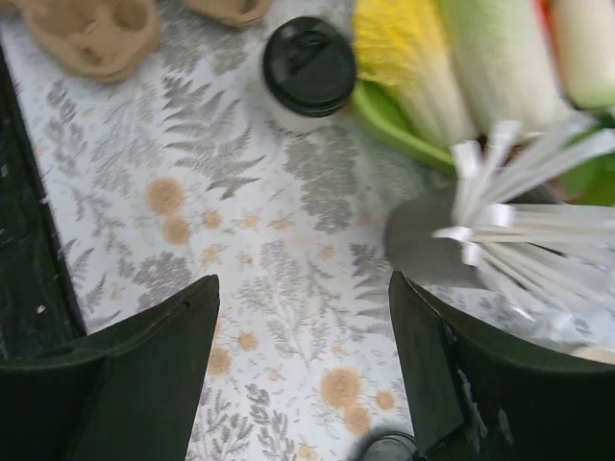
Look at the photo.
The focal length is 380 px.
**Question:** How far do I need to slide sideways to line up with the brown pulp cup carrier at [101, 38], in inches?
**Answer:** Left by 9 inches.

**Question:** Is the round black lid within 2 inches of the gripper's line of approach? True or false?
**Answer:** True.

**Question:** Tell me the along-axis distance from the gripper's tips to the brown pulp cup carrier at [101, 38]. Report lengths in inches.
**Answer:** Approximately 13 inches.

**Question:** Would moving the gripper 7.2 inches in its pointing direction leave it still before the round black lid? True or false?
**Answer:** True.

